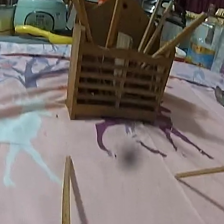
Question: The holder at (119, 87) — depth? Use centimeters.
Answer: about 38 cm

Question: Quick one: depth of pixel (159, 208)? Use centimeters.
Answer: about 25 cm

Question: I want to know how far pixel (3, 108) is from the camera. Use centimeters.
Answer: about 34 cm

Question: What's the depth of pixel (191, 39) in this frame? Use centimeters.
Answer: about 96 cm

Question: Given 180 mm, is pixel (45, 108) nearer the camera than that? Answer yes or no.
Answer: no

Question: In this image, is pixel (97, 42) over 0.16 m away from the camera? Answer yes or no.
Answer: yes

